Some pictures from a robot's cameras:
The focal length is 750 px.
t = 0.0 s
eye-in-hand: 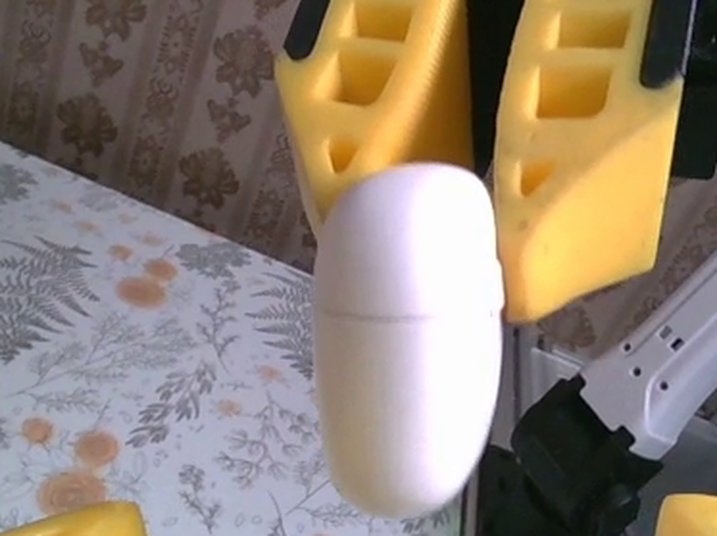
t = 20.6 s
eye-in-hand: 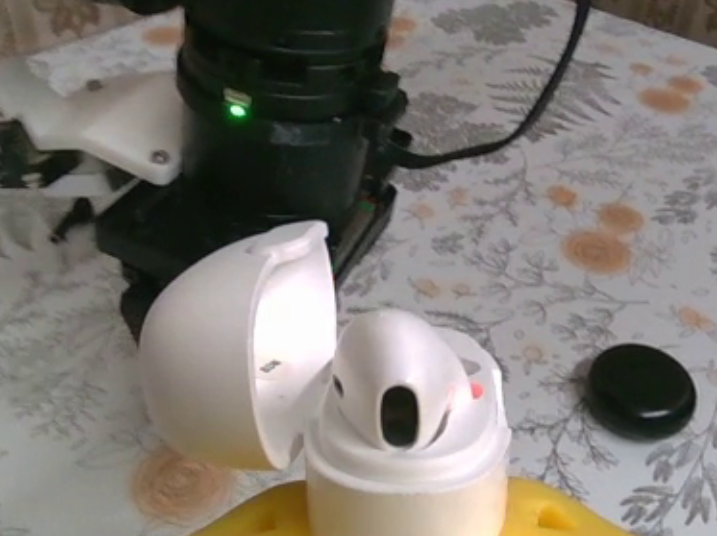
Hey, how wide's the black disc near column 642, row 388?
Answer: Approximately 4.9 cm.
